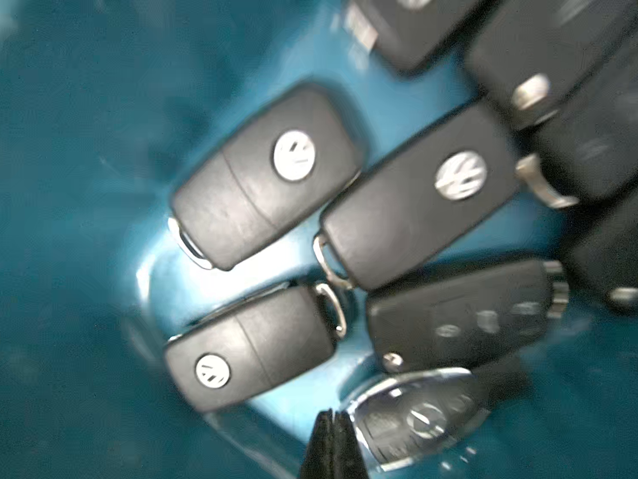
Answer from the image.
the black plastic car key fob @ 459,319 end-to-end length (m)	0.06
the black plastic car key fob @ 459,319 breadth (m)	0.03
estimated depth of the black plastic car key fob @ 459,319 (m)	0.09
